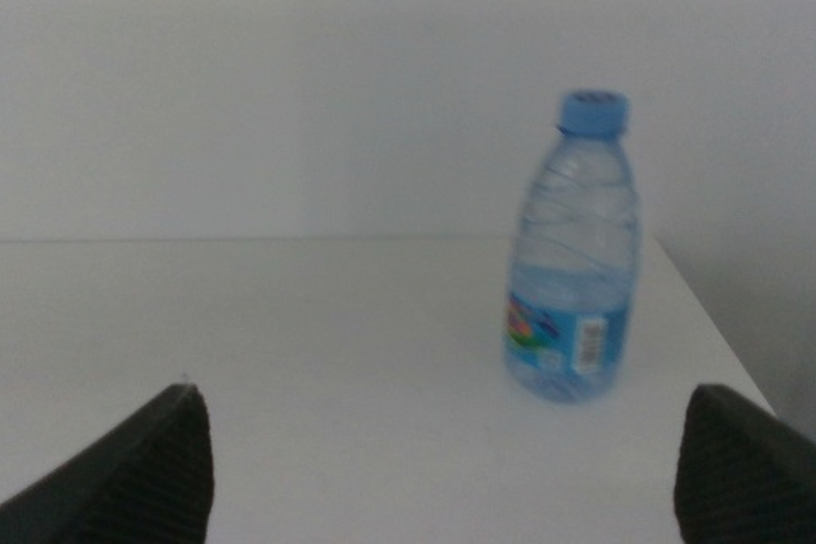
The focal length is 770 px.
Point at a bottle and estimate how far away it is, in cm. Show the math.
Position in the image: (577, 243)
Opposite edges: (517, 235), (637, 255)
Span in pixels = √((637 - 517)² + (255 - 235)²) = 122 px
True span ≈ 6.0 cm
Depth = focal length × true span / span in pixels = 770 × 6.0 / 122 = 37.9 cm
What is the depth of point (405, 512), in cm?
35.0
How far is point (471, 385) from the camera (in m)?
0.435
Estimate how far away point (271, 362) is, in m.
0.449
